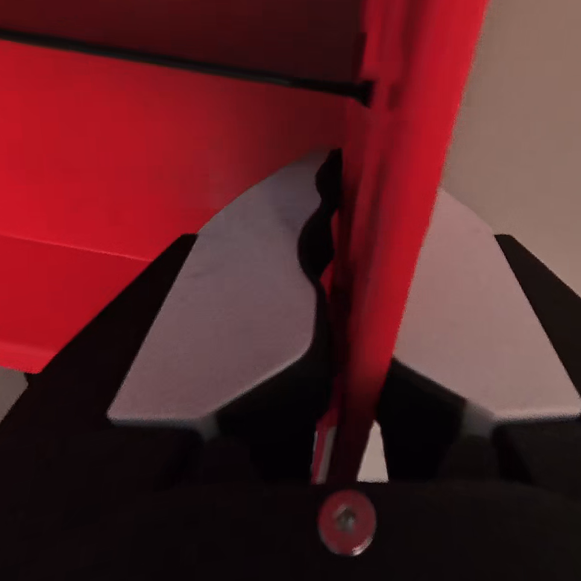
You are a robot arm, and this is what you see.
Question: Can you tell if the red bin at (x=402, y=44) is more than 10cm away from the camera?
Answer: no

Question: In this picture, how far from the camera is the thin black strip at (x=57, y=38)? Use centimeters. Leave out the unit.
Answer: 9.8

Question: Checking: how far is the surface at (x=81, y=166) from my camera right now? Use centimeters. Leave out the unit.
Answer: 18.7

Question: Estimate the camera's range to the surface at (x=132, y=303). Use centimeters. Leave out the unit.
Answer: 8.8

Question: Tell me how far into the scene the surface at (x=502, y=155) sits, measured from the camera. Use centimeters. Leave out the unit.
Answer: 14.8

Question: camera to the surface at (x=182, y=37) distance pls
Use centimeters. Leave out the unit.
Answer: 9.9

Question: What is the true 3D distance from the surface at (x=170, y=427) to the red bin at (x=402, y=44)? Use centimeters. Leave out the unit.
Answer: 5.7

